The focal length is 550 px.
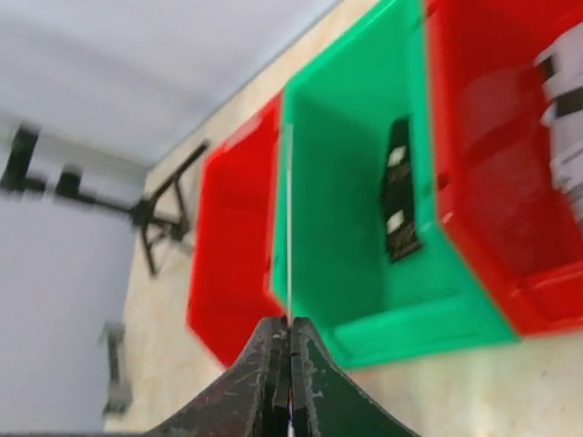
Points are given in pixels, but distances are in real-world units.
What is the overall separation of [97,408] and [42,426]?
7.5cm

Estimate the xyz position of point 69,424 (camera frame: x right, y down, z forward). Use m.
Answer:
(-0.314, 0.292, 0.764)

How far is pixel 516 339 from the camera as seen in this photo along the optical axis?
228mm

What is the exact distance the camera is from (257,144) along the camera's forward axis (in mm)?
402

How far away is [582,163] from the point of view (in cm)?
25.0

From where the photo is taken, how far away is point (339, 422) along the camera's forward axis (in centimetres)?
7.7

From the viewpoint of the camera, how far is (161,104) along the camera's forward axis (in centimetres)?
71.8

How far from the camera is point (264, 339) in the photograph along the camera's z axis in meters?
0.12

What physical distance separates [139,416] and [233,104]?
385mm

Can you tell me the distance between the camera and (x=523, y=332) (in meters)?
0.22

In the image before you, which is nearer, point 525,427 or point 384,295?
point 525,427

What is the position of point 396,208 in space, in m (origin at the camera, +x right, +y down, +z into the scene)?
(0.067, -0.006, 0.346)

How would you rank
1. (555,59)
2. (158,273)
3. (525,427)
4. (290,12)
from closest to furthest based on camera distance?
(525,427) → (555,59) → (290,12) → (158,273)

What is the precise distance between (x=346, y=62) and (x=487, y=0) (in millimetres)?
86

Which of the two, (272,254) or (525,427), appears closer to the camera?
(525,427)

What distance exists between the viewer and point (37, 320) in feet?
2.55

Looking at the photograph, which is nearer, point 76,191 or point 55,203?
point 76,191

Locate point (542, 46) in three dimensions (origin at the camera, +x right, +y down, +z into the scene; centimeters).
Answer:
(13.3, -9.0, 29.0)

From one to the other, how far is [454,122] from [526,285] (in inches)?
2.85

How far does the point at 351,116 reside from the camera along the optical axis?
0.37m

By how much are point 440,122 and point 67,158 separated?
733 millimetres

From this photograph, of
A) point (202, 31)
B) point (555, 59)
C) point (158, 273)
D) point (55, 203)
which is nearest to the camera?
point (555, 59)

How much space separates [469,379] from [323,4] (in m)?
0.38
